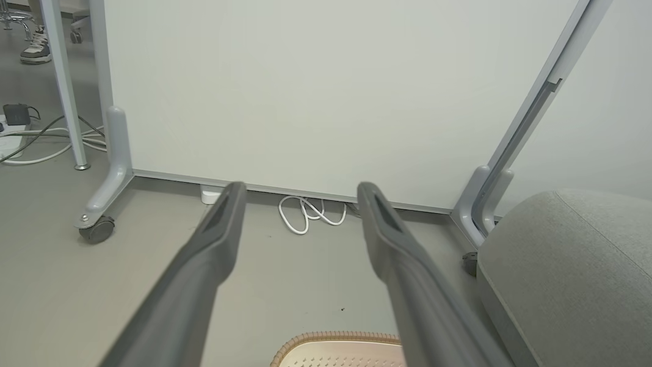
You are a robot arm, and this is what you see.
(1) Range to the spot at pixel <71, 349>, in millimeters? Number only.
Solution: 450
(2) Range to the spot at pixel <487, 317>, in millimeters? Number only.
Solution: 687
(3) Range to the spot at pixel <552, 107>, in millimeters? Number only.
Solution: 742
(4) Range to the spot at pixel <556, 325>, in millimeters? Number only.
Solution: 476
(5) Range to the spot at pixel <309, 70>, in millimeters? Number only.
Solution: 635
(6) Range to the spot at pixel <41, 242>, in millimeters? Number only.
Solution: 585
